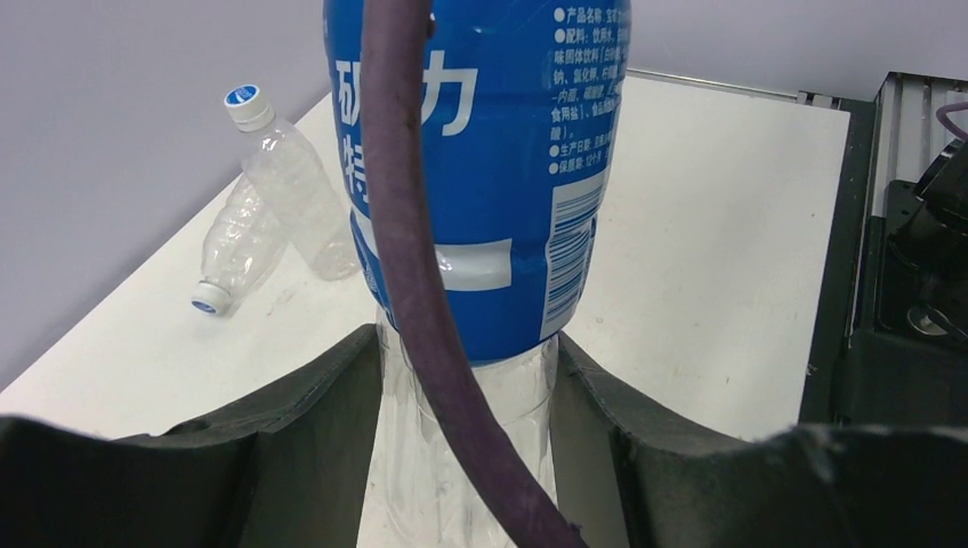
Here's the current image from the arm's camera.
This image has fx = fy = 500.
### is the blue label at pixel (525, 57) left or right of the plain bottle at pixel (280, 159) in this picture?
Right.

### So the gripper opens to 11 cm. Is the plain bottle too wide for it?
Nope.

